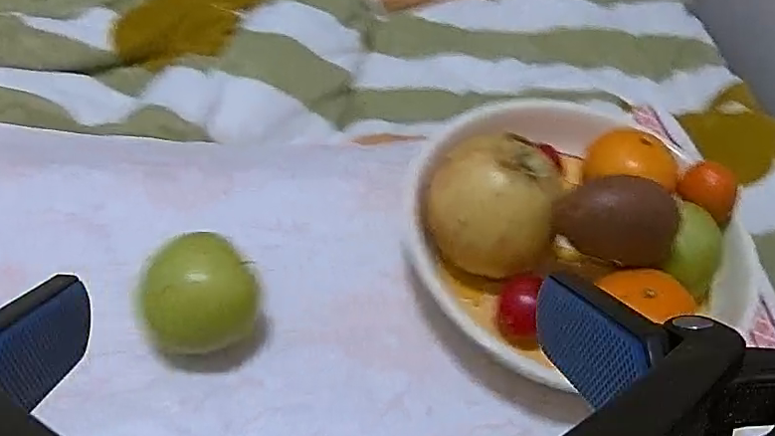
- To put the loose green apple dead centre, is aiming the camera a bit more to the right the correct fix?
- No.
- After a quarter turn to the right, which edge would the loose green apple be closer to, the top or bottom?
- Top.
